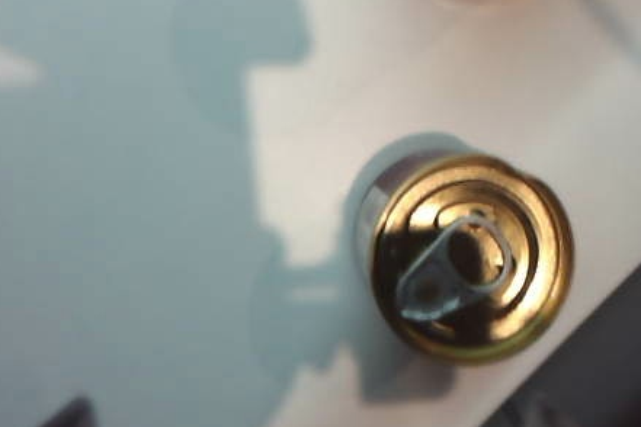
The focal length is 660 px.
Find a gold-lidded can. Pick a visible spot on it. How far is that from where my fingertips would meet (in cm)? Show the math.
Where the fingertips would meet: at (309, 422), depth ~ 9.5 cm
Gold-lidded can: at (464, 240), depth ~ 17.1 cm
Ahead = object depth - fingertip depth = 17.1 - 9.5 = 7.6 cm
Right of the fingertips ~ 3.3 cm
Down from the fingertips ~ -1.7 cm
Straight-line distance = sqrt(ahead**2 + right**2 + down**2) = sqrt(7.6**2 + 3.3**2 + (-1.7)**2) = 8.5 cm
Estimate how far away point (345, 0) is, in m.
0.20
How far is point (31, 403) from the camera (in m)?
0.19
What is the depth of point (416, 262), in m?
0.17
